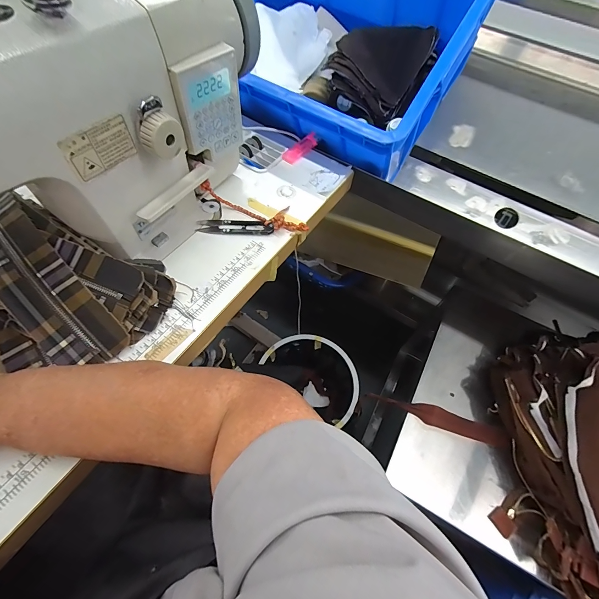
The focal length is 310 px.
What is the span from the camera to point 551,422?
0.496 m

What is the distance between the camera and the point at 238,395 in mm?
251

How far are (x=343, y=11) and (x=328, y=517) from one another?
0.879m

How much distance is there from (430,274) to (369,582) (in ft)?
3.410

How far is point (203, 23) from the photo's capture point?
1.074 feet

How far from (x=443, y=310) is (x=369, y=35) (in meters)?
0.818

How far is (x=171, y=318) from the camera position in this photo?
0.349 m

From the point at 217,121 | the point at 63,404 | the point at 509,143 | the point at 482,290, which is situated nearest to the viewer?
the point at 63,404

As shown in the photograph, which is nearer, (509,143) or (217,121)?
(217,121)

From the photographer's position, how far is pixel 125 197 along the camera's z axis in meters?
0.329

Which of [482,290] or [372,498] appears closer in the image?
[372,498]

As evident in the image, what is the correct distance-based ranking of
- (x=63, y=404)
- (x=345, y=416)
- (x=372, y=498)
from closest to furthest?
1. (x=372, y=498)
2. (x=63, y=404)
3. (x=345, y=416)

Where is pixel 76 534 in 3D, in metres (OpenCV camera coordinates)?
(-0.308, 0.324, 0.431)

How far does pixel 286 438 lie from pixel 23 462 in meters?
0.246

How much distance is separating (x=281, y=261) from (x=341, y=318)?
697mm

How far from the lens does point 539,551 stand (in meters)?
0.483

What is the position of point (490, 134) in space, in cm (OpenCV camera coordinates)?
(35.0, -30.2, 57.3)

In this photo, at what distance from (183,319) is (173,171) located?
6.76 inches

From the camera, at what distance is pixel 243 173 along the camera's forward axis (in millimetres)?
474

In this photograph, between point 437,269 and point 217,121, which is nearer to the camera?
point 217,121

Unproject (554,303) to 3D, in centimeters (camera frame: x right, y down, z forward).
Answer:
(73.5, 1.0, 90.2)

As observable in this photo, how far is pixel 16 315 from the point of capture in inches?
11.91

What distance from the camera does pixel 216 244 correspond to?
411 mm
